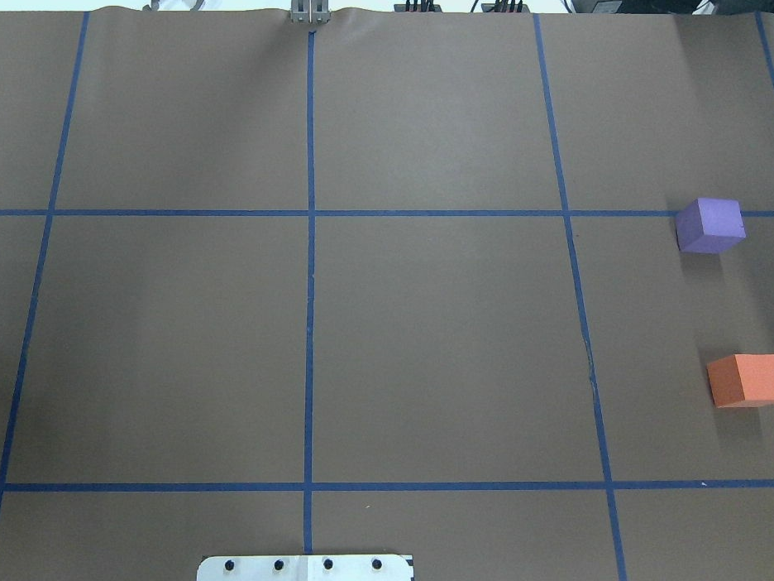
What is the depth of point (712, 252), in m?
0.870
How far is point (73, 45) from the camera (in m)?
1.016
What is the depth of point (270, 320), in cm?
84.1
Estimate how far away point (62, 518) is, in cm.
73.9
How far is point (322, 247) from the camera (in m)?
0.880
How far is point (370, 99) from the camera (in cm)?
98.0
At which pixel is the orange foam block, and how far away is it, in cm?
(735, 381), 76.5 cm
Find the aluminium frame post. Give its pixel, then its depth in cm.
(309, 4), 98.7 cm
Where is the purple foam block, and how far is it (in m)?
(702, 226), 0.838 m
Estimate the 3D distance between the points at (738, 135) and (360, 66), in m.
0.644
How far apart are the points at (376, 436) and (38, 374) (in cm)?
47.6
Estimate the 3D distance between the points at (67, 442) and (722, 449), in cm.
88.5
